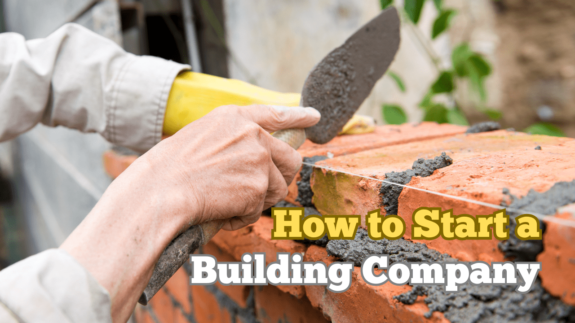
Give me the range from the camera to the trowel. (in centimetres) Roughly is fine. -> 30 centimetres
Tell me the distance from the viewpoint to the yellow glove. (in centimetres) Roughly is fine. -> 31 centimetres
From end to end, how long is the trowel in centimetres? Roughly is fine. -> 29 centimetres
